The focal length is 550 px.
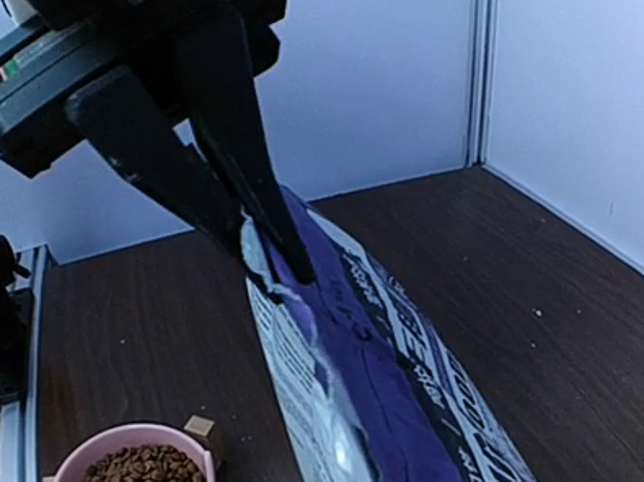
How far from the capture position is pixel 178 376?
1.698ft

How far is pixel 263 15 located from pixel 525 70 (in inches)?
27.63

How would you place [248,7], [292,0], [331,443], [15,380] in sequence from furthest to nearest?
[292,0], [15,380], [248,7], [331,443]

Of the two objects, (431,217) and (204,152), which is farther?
(431,217)

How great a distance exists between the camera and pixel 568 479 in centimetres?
38.0

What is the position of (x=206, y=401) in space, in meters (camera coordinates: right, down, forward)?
(-0.109, 0.146, 0.490)

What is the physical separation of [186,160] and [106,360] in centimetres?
46.7

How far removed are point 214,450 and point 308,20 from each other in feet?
1.912

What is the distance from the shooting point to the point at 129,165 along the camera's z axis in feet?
0.451

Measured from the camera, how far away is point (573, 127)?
0.712 meters

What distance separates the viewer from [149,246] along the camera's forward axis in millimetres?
733

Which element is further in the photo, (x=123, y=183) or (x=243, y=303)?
(x=123, y=183)

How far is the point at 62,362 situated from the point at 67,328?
62 millimetres

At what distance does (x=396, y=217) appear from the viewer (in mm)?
759

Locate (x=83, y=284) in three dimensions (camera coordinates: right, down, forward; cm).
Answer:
(-30.7, 5.2, 66.7)

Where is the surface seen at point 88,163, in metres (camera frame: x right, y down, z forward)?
(-0.324, -0.108, 0.718)

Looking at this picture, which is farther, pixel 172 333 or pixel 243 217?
pixel 172 333

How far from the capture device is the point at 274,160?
2.714 feet

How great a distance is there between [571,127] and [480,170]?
198 mm

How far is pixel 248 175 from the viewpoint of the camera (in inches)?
5.81

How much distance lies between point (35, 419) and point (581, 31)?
792mm

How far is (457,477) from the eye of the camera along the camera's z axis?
0.132 meters

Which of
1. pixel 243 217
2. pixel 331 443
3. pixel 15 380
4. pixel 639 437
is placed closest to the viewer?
pixel 331 443
